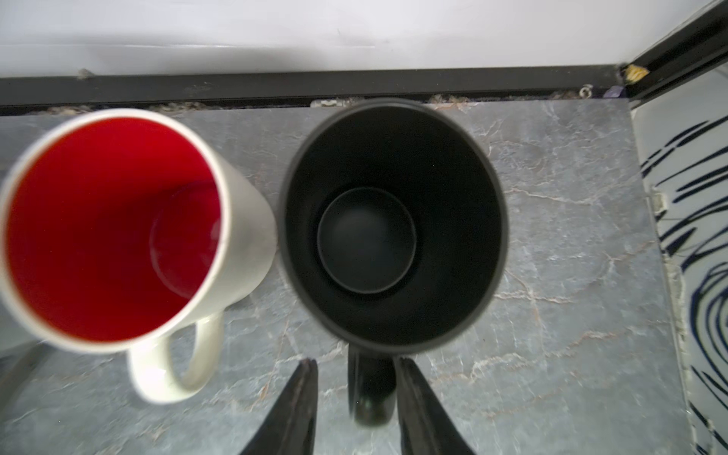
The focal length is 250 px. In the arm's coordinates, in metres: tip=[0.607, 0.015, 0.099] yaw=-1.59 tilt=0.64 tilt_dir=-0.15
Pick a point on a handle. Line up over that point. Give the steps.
Handle: pixel (160, 387)
Where the gripper would land: (357, 370)
Error right in the image: about -0.080 m
Error up in the image: about -0.011 m
Image right, in the arm's axes = (cos(yaw), sin(yaw)) = (cos(-1.59), sin(-1.59)) = (-0.019, -1.000)
Image up, in the arm's axes = (-sin(yaw), cos(yaw)) = (1.000, -0.019)
Move = error right * image right + error up * image up = -0.080 * (-0.019, -1.000) + (-0.011) * (1.000, -0.019) = (-0.009, 0.080) m
Goal = tip + move = (0.607, 0.015) + (-0.009, 0.080) = (0.598, 0.095) m
Distance to move = sqrt((-0.009)^2 + 0.080^2) = 0.081 m
Lined up before moving (within 0.02 m)? 0.081 >= 0.02, so no
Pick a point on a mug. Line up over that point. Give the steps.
Mug: pixel (137, 228)
Where the gripper would land: (357, 370)
Error right in the image: about -0.127 m
Error up in the image: about 0.058 m
Image right, in the arm's axes = (cos(yaw), sin(yaw)) = (cos(-1.59), sin(-1.59)) = (-0.019, -1.000)
Image up, in the arm's axes = (-sin(yaw), cos(yaw)) = (1.000, -0.019)
Move = error right * image right + error up * image up = -0.127 * (-0.019, -1.000) + 0.058 * (1.000, -0.019) = (0.060, 0.126) m
Goal = tip + move = (0.607, 0.015) + (0.060, 0.126) = (0.667, 0.141) m
Distance to move = sqrt(0.060^2 + 0.126^2) = 0.140 m
Lined up before moving (within 0.02 m)? 0.140 >= 0.02, so no
